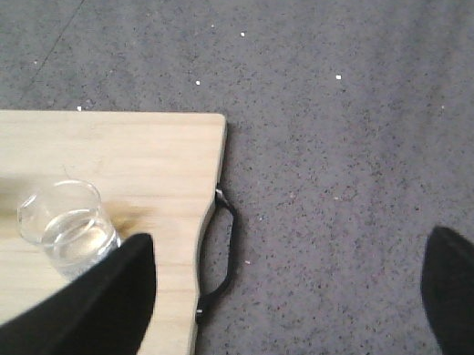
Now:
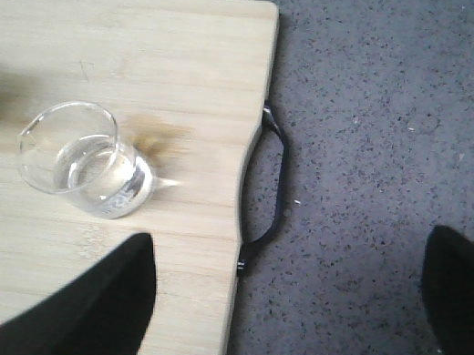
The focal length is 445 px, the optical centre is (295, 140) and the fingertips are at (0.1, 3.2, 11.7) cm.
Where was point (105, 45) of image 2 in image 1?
[84, 151]
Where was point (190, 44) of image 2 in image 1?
[155, 146]
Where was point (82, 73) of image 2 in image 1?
[64, 173]
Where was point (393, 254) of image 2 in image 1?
[328, 295]
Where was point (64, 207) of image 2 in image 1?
[45, 277]
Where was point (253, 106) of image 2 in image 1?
[207, 187]
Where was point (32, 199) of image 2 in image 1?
[17, 275]
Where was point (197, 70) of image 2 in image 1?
[161, 165]
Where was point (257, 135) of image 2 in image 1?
[211, 209]
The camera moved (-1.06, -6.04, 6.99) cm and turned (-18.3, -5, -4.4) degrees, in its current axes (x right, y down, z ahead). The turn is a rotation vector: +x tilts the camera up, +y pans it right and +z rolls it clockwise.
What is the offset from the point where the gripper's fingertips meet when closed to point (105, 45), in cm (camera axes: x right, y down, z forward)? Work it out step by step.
In image 1: (84, 151)
Lens distortion: small
With the camera's turn undone = (84, 151) rotated by (18.3, 5, 4.4) degrees = (126, -8)
Shift in y = -8 - 45 = -53 px
Pixels from centre = -8 - 140 = -148 px
Depth = (focal length × move down - pixels from centre × move ahead) / shift = (445 × (-6.04) - (-148) × 6.99) / (-53) = (-2687.8 - (-1034.52)) / (-53) = -1653.28 / (-53) = 31.2 cm
Right of the camera ≈ -13.2 cm
Down from the camera ≈ -6.7 cm
From the fingertips = (right, down, depth) - fingertips = (-13.2, -6.7, 31.2) - (0.1, 3.2, 11.7) = (-13.3, -9.9, 19.5) cm
Between the fingers? no
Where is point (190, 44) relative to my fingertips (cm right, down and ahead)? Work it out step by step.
In image 1: (155, 146)
Lens distortion: small
With the camera's turn undone = (155, 146) rotated by (18.3, 5, 4.4) degrees = (196, -9)
Shift in y = -9 - 44 = -53 px
Pixels from centre = -9 - 140 = -149 px
Depth = (focal length × move down - pixels from centre × move ahead) / shift = (445 × (-6.04) - (-149) × 6.99) / (-53) = (-2687.8 - (-1041.51)) / (-53) = -1646.29 / (-53) = 31.1 cm
Right of the camera = (x - centre x) × depth / focal length = (190 - 295) × 31.1 / 445 = -7.3 cm
Down from the camera = (y - centre y) × depth / focal length = (44 - 140) × 31.1 / 445 = -6.7 cm
From the fingertips = (right, down, depth) - fingertips = (-7.3, -6.7, 31.1) - (0.1, 3.2, 11.7) = (-7.4, -9.9, 19.4) cm
Between the fingers? no
